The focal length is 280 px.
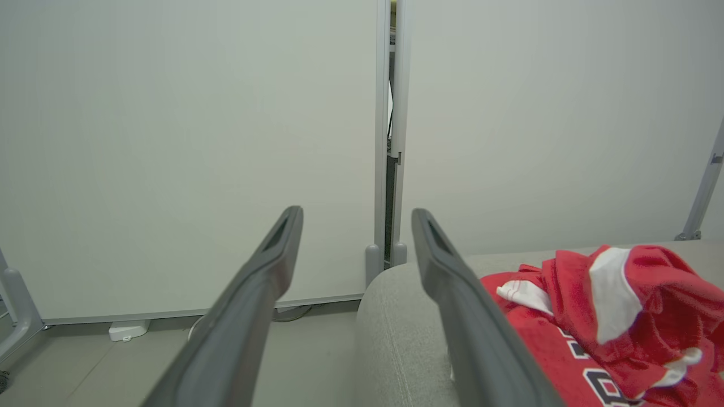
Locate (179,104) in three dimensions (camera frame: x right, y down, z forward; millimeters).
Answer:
(-396, -215, 601)

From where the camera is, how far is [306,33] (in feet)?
1.935

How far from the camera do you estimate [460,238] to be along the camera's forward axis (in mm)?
813

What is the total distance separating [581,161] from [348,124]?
67.9 centimetres

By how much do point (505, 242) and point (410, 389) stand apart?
0.690 m

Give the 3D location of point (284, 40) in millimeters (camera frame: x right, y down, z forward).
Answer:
(-161, -347, 588)

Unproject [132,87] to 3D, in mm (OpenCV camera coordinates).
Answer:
(-487, -246, 576)

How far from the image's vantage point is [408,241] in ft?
2.595

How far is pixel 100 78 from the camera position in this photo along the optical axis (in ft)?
1.843

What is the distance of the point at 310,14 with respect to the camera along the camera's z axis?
0.578 metres

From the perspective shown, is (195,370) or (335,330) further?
(335,330)

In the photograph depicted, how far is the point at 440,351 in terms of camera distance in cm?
30.5

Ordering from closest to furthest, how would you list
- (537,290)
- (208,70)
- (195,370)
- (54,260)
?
(195,370) < (537,290) < (208,70) < (54,260)

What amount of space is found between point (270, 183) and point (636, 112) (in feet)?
3.378

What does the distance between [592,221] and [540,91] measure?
1.552ft

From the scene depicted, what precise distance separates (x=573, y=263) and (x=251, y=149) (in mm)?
634

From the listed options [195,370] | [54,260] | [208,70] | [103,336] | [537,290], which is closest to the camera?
[195,370]

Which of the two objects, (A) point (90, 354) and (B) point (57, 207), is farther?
(A) point (90, 354)

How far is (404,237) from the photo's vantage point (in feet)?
2.599

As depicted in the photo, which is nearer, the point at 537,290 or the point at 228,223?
the point at 537,290

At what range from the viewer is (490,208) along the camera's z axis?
793 millimetres

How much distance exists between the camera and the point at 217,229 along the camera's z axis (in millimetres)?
705

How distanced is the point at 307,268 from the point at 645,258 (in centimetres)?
70.0
